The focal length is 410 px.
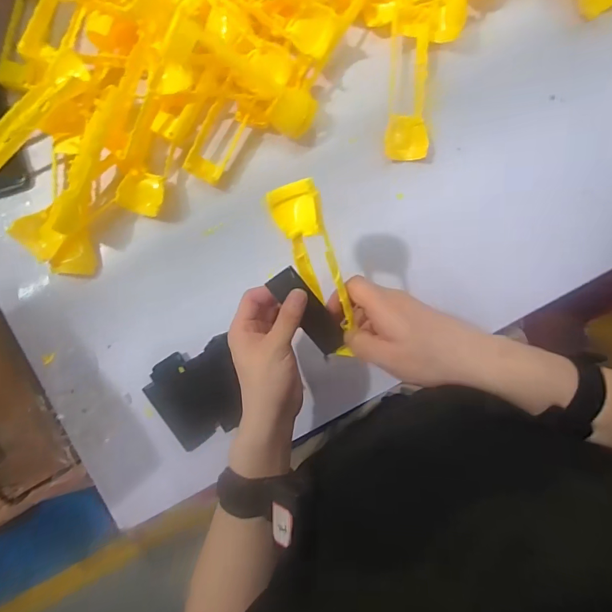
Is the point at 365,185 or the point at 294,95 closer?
the point at 294,95

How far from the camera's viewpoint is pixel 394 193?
491 millimetres

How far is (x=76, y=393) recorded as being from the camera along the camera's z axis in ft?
1.647

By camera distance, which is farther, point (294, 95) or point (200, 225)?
point (200, 225)

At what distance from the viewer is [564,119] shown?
492 millimetres

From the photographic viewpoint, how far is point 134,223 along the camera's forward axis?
1.630ft

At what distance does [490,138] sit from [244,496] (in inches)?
18.93

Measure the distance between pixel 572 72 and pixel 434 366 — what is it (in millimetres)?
421

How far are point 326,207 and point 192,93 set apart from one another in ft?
0.643

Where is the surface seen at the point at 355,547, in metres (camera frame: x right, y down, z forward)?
(0.033, 0.159, 0.268)

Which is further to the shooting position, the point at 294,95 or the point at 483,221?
the point at 483,221

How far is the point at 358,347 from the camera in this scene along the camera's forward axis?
338 mm

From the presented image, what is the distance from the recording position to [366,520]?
0.289 m

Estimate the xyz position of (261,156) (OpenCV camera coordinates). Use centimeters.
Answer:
(-5.4, -18.2, 49.6)

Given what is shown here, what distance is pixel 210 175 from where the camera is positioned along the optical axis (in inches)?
18.61

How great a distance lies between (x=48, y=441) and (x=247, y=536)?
276mm

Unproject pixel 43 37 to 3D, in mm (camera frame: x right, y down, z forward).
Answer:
(-298, -304, 463)

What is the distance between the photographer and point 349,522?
293 millimetres

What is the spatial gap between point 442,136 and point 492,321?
0.226m

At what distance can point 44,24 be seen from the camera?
457 millimetres

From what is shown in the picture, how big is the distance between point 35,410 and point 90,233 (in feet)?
0.729
